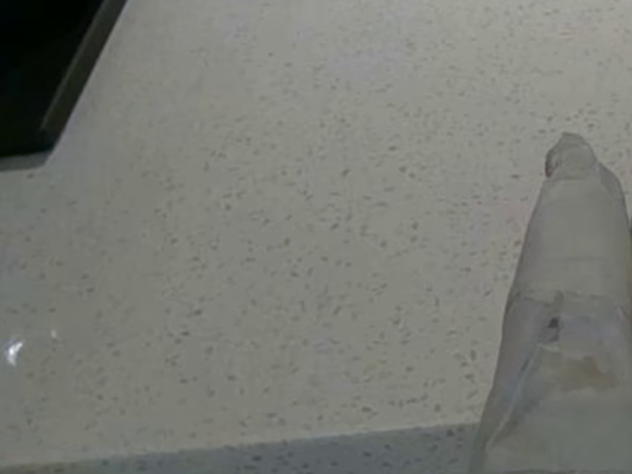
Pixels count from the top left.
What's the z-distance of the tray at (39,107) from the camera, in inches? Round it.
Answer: 19 inches
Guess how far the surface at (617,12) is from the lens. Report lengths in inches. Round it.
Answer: 18 inches
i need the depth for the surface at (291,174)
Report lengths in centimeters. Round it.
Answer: 42 centimeters
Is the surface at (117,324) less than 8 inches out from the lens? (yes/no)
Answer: No
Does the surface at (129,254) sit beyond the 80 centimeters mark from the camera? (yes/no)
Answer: No
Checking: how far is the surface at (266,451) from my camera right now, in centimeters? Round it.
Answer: 32 centimeters
